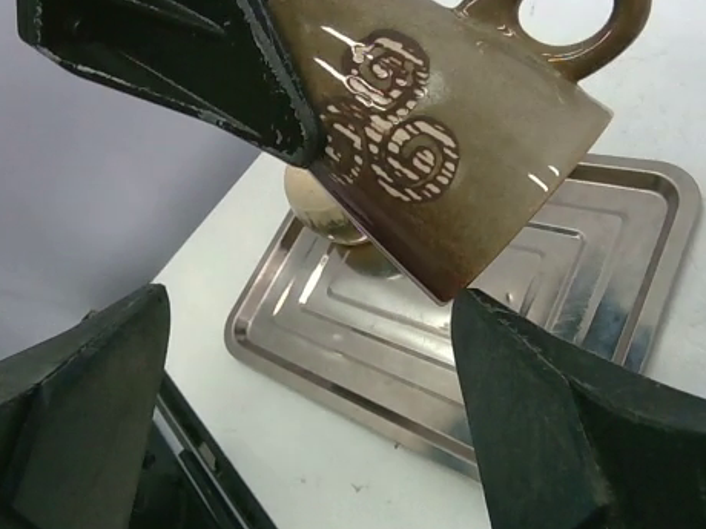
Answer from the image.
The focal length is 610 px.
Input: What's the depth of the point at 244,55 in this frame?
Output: Approx. 14.2 cm
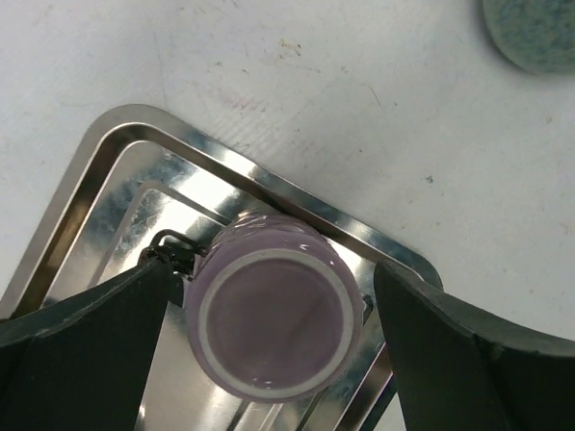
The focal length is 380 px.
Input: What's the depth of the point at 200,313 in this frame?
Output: Approx. 16.1 cm
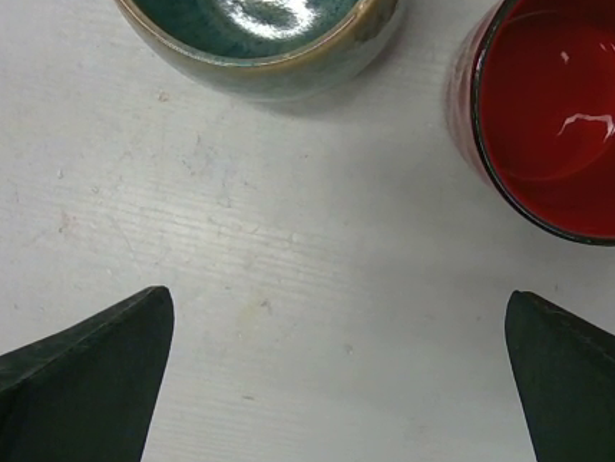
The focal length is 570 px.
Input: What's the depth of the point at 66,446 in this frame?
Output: Approx. 9.5 cm
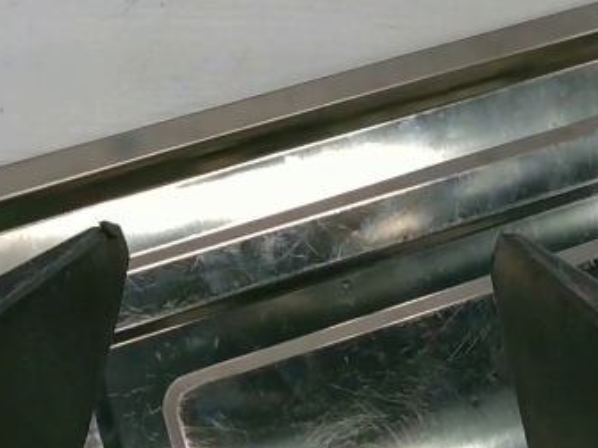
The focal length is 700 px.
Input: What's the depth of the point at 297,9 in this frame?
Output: Approx. 25.3 cm
